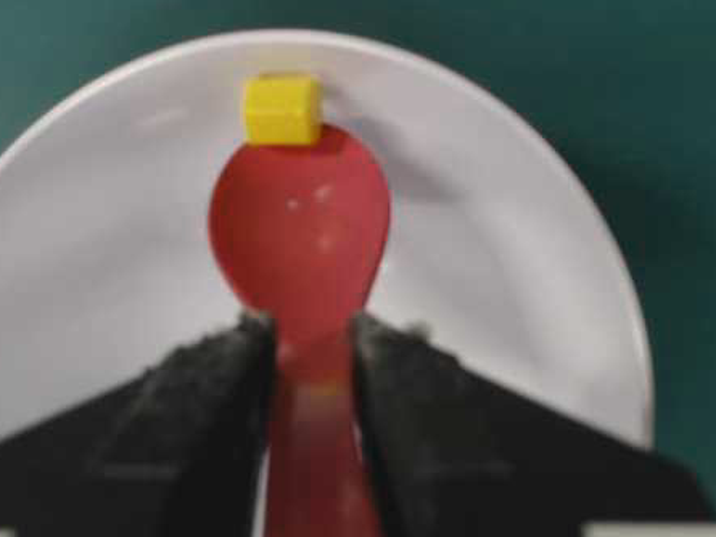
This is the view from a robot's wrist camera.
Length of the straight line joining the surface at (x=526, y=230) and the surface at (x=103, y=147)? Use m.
0.099 m
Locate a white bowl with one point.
(x=81, y=245)
